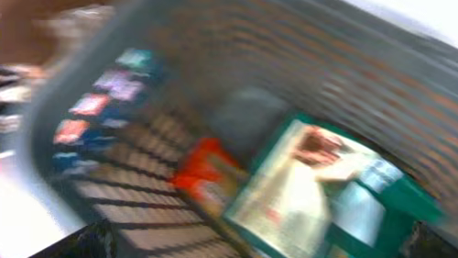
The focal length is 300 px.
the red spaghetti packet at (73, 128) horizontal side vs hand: left
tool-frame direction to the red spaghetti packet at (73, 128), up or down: down
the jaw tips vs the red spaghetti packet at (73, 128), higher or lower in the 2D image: lower
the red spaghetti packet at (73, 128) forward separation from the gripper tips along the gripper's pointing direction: 21 cm
